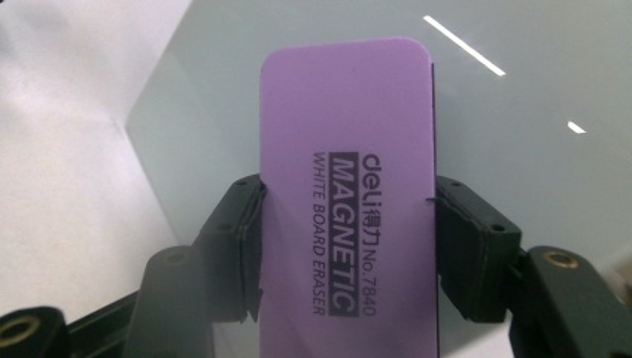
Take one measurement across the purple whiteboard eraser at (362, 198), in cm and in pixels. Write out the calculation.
Actual size ~ 4.0 cm
Edge pixels: (267, 198), (428, 198)
Size in the image = 428 - 267 = 161 px
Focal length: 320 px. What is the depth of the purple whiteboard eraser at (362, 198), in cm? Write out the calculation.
Depth = focal length * actual size / size in the image = 320 * 4.0 / 161 = 8.0 cm
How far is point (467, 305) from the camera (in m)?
0.070
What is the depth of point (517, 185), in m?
0.103
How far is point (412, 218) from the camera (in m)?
0.078
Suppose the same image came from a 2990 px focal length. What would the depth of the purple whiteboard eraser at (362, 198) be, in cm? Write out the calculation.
Depth = focal length * actual size / size in the image = 2990 * 4.0 / 161 = 74.3 cm
